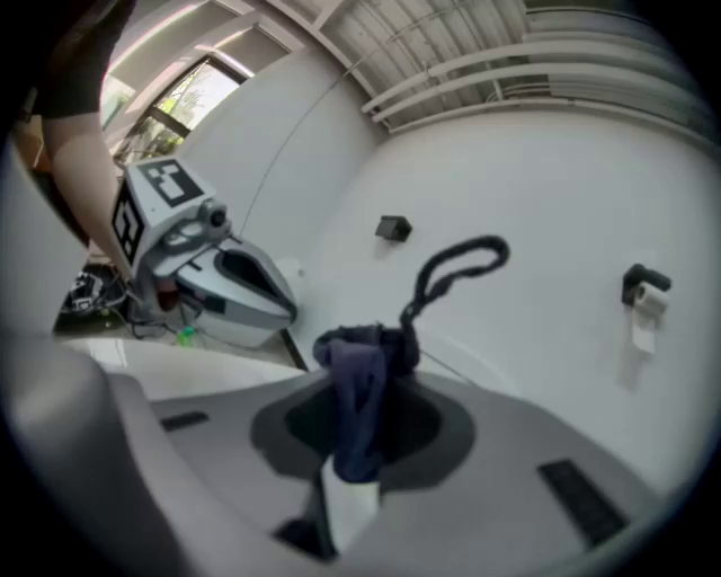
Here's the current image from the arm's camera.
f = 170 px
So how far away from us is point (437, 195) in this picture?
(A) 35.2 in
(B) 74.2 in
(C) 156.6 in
A
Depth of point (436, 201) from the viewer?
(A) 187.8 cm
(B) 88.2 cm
B
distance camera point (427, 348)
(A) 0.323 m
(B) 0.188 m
A
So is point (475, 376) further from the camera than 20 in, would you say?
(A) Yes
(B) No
B
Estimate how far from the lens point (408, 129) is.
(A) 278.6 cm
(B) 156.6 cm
B
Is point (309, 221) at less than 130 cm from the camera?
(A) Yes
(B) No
B
